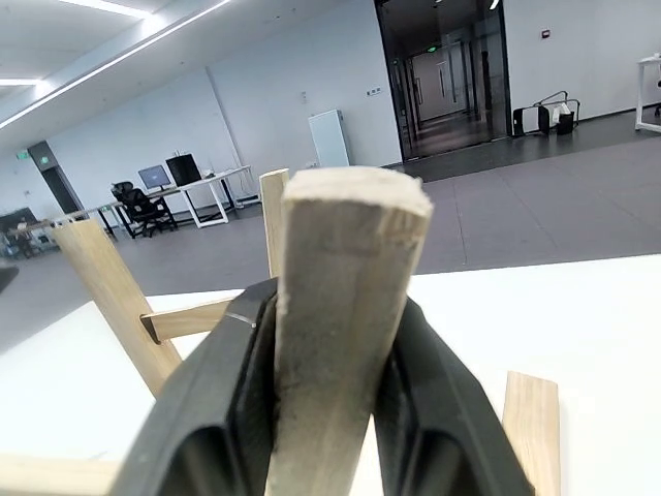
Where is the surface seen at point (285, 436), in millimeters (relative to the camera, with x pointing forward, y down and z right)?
(74, 40, -10)

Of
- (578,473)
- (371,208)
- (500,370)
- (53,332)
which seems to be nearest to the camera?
(371,208)

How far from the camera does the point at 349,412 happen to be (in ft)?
0.233

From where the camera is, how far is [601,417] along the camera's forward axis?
0.222m

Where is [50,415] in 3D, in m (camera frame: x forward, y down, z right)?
(0.377, 0.182, -0.340)

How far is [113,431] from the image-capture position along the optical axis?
33.0cm

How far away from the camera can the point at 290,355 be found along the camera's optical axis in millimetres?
66

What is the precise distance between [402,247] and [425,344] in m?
0.022

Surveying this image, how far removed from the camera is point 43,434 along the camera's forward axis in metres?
0.350

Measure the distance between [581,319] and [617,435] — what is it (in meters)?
0.129

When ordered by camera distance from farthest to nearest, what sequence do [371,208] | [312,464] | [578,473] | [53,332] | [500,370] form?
1. [53,332]
2. [500,370]
3. [578,473]
4. [312,464]
5. [371,208]

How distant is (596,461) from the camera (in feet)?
0.652

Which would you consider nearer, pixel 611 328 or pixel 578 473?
pixel 578 473

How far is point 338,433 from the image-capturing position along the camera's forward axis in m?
0.074

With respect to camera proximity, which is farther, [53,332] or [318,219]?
[53,332]

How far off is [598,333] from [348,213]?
13.59 inches

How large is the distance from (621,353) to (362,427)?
1.015 feet

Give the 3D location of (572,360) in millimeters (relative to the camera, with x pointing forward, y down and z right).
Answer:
(270, 81, 210)

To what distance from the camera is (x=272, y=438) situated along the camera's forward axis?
0.243ft

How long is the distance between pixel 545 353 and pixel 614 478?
11.0 cm

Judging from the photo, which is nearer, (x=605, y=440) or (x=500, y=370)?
(x=605, y=440)

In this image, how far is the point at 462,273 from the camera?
0.431 m
